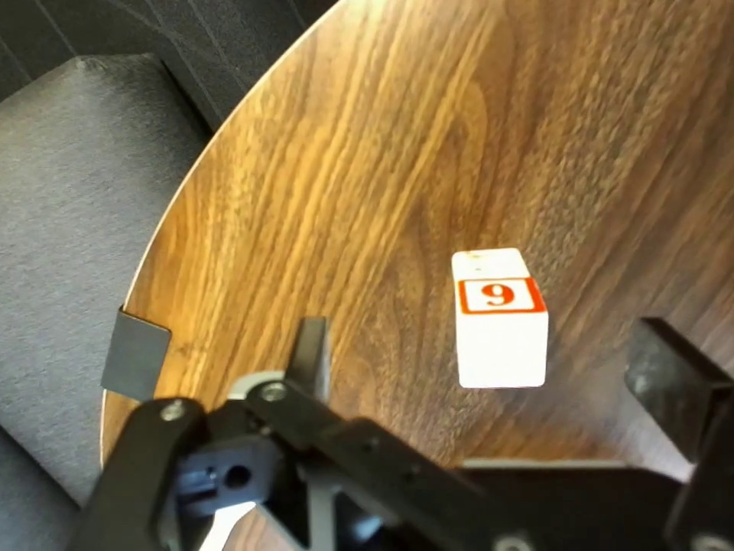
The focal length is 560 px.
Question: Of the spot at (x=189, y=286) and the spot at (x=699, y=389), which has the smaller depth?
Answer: The spot at (x=699, y=389).

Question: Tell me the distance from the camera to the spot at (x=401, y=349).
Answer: 27.2cm.

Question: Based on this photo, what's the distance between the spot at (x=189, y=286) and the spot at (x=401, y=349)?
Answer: 10.5cm.

